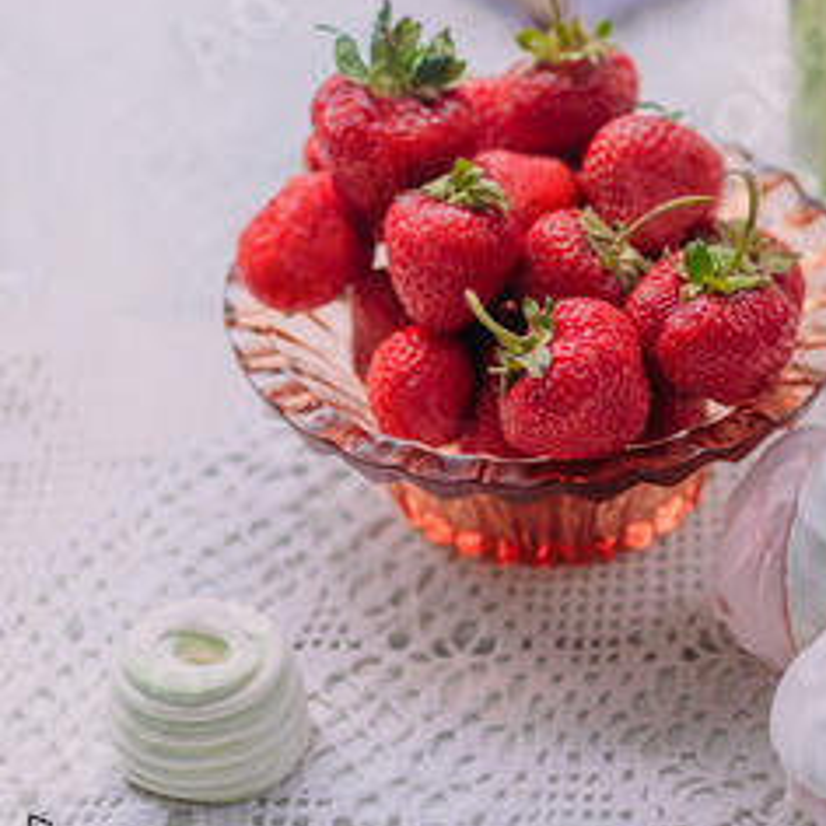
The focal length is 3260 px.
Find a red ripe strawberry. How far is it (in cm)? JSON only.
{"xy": [729, 316], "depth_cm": 69.4}
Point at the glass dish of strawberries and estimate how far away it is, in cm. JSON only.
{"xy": [530, 295], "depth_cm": 72.1}
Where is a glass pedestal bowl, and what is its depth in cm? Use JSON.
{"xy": [544, 484], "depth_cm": 70.0}
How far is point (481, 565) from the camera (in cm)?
76.1
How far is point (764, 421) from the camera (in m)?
0.715
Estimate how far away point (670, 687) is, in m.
0.728
